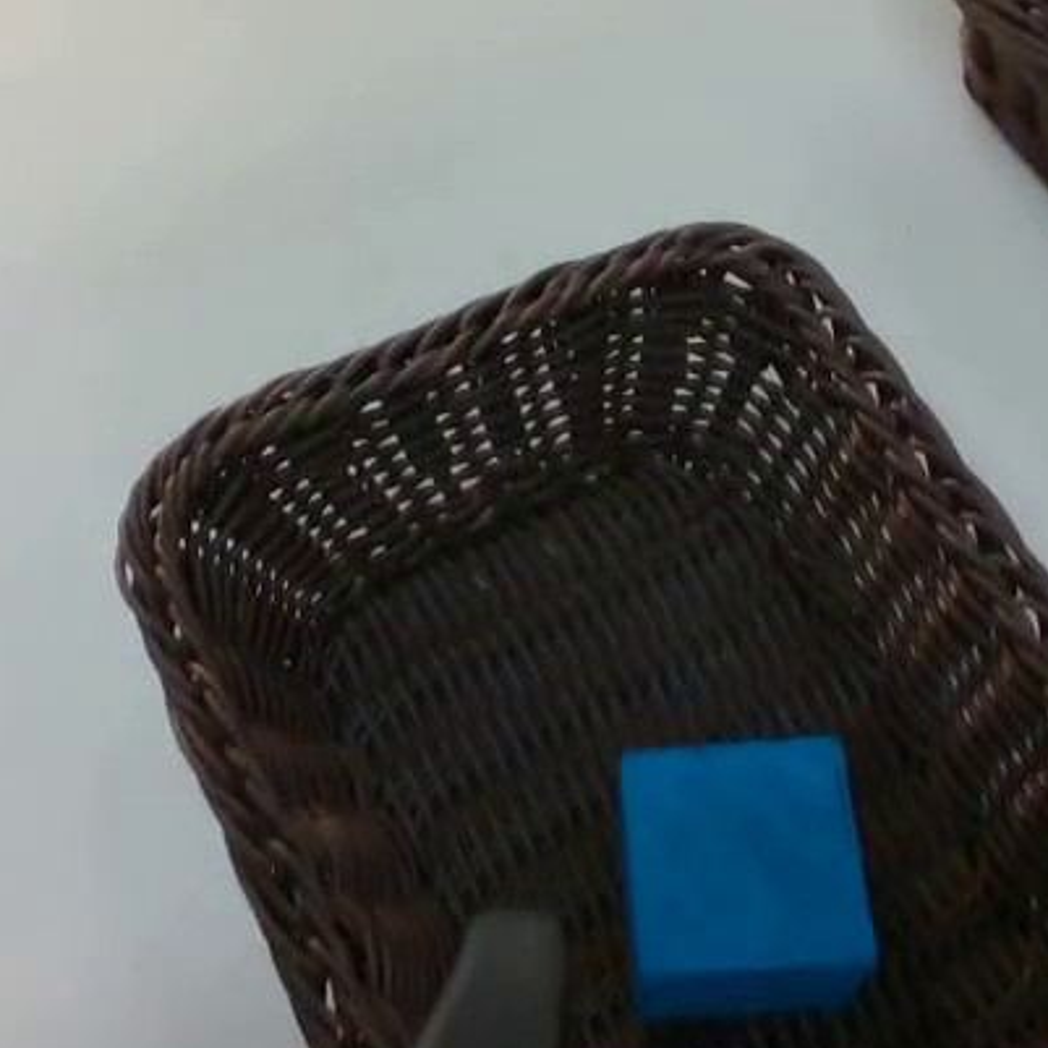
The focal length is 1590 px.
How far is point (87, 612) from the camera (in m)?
0.438
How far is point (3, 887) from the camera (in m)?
0.404
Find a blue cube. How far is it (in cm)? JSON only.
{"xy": [743, 858], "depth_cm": 33.5}
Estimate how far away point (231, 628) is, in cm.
38.6
